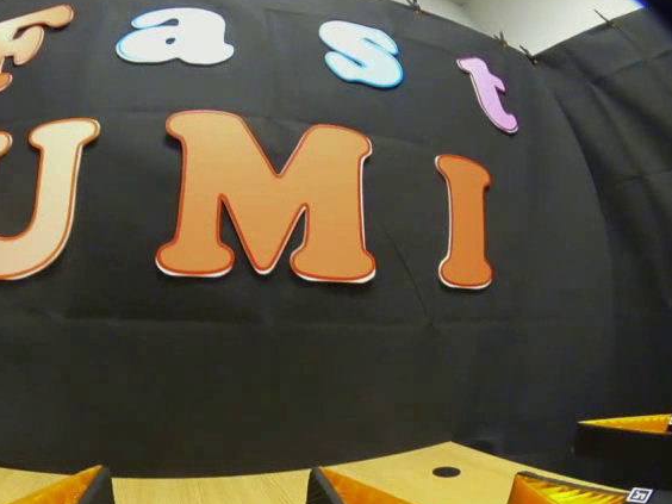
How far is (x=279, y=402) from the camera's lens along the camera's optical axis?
0.586 meters

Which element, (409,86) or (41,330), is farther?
(409,86)

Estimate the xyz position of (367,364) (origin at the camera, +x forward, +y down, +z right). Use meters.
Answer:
(0.657, 0.220, 0.064)

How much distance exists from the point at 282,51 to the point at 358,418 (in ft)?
2.785

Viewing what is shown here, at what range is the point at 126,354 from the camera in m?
0.501

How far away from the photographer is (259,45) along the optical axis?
0.713 m

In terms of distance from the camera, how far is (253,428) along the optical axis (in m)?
0.561

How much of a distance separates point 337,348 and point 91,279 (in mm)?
434

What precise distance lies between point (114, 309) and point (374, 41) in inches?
36.09

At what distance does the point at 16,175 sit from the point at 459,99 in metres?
1.015

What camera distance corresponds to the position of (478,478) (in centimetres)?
52.4

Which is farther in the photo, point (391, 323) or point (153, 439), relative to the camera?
point (391, 323)

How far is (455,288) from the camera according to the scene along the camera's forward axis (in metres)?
0.764

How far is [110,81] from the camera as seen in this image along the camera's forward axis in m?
0.576

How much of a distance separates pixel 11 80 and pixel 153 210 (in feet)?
1.603

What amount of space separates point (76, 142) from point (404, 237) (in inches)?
24.68

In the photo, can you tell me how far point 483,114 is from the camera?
3.030 ft

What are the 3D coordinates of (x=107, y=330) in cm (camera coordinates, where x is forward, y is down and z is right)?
(49.5, 13.4, -34.6)

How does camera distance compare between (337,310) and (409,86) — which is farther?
(409,86)

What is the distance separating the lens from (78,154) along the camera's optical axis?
526 millimetres

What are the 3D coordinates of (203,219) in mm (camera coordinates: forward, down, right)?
(586, -62, -210)
